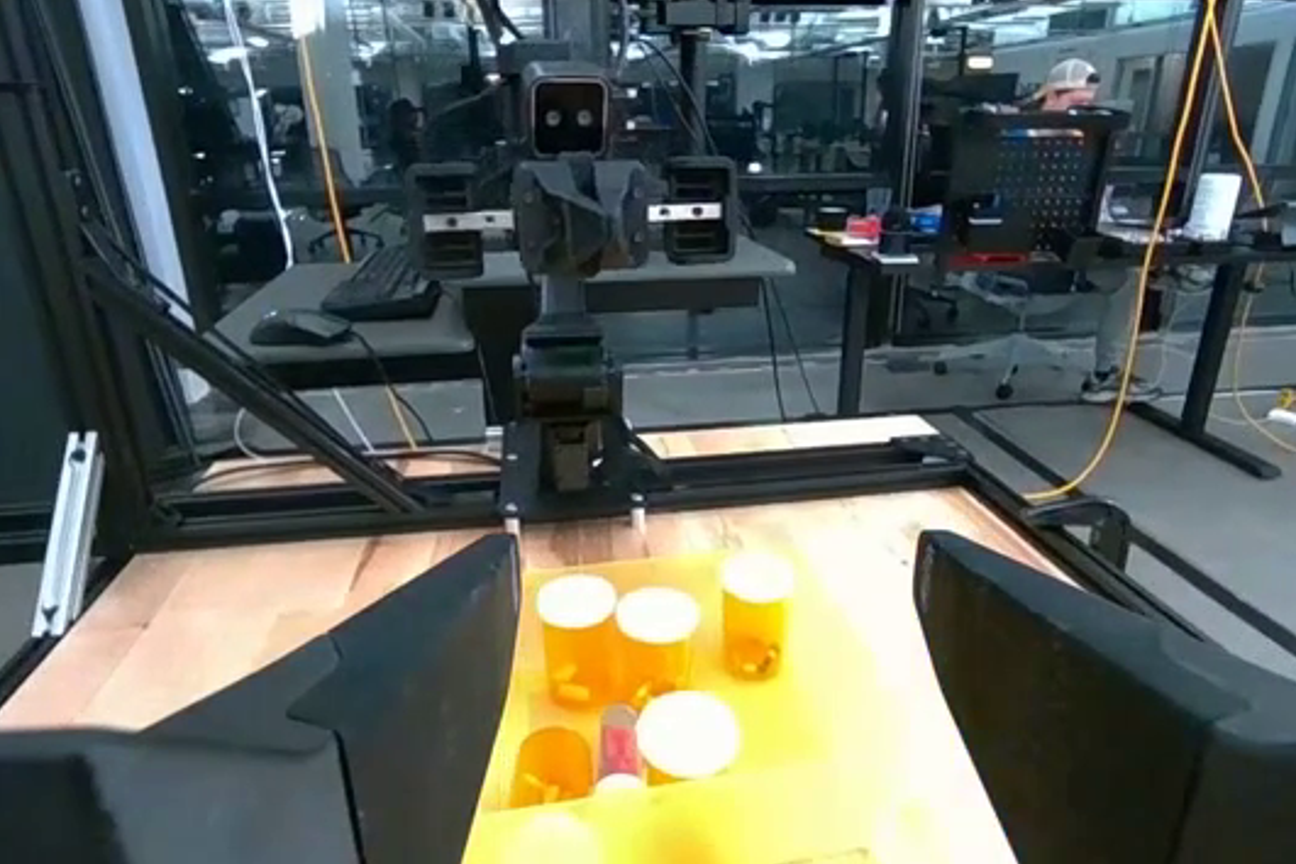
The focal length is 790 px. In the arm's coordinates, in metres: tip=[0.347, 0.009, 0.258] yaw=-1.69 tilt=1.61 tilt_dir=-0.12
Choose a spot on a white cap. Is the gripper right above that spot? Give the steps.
White cap: pixel (574, 601)
Spot straight below the gripper: below the image
Offset right in the image ≈ -0.055 m
Offset up in the image ≈ 0.292 m
Image right, in the arm's axes = (cos(yaw), sin(yaw)) = (cos(-1.69), sin(-1.69)) = (-0.119, -0.993)
Image up, in the arm's axes = (-sin(yaw), cos(yaw)) = (0.993, -0.119)
Move = offset right * image right + offset up * image up = -0.055 * (-0.119, -0.993) + 0.292 * (0.993, -0.119) = (0.297, 0.020) m
Target = tip + move = (0.347, 0.009) + (0.297, 0.020) = (0.644, 0.029) m
Distance to move = sqrt(0.297^2 + 0.020^2) = 0.298 m
Lined up (within 0.02 m)? 0.298 >= 0.02, so no
